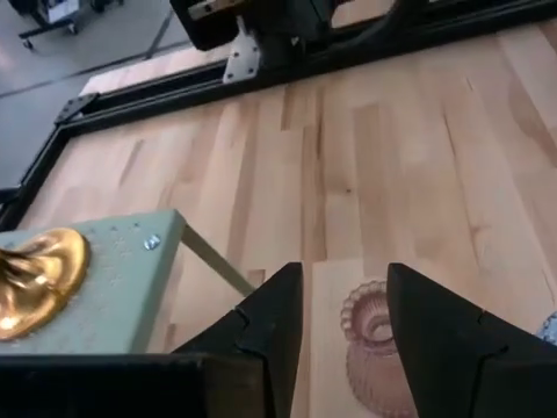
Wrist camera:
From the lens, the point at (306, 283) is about 31.7 cm away.
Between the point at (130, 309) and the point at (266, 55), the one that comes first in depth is the point at (130, 309).
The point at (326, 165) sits 38.9 cm from the camera.
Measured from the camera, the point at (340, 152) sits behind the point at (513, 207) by 10.5 cm.
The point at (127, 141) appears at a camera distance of 55.3 cm.
